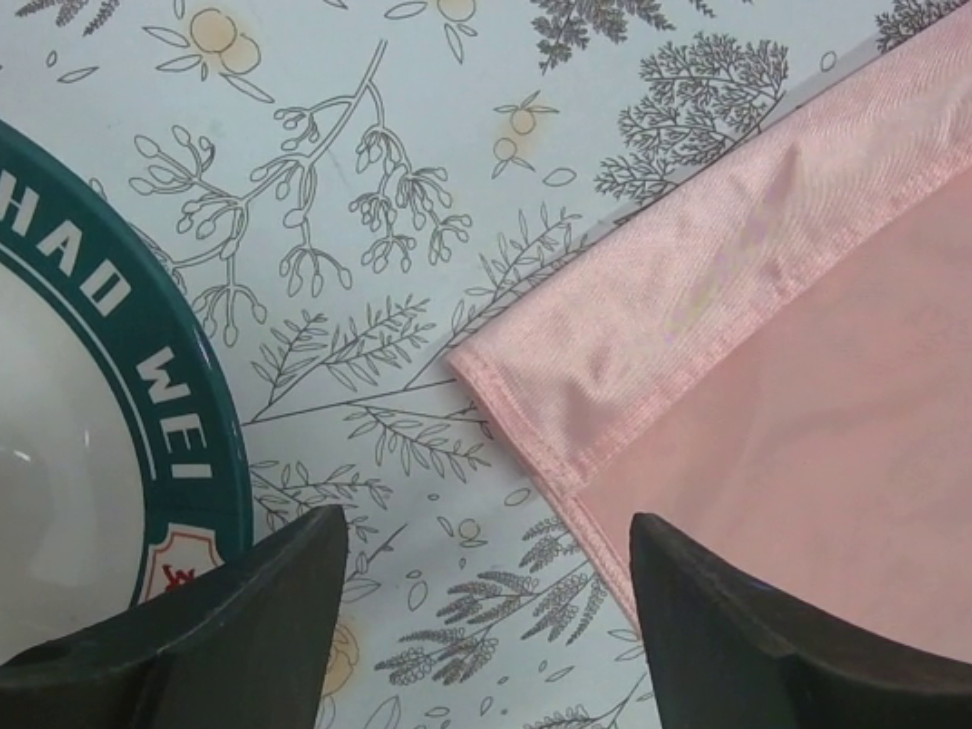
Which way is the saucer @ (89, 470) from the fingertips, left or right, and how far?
For the saucer @ (89, 470): 3.8in to the left.
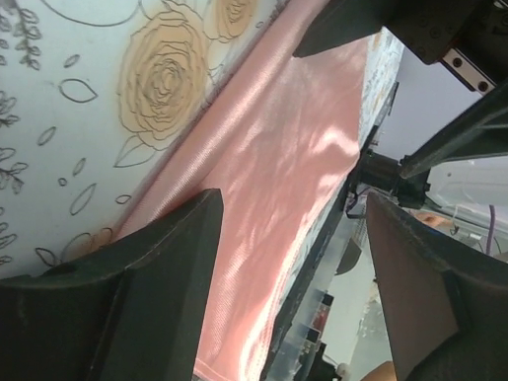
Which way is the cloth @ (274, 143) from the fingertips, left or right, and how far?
For the cloth @ (274, 143): 0.4in to the left.
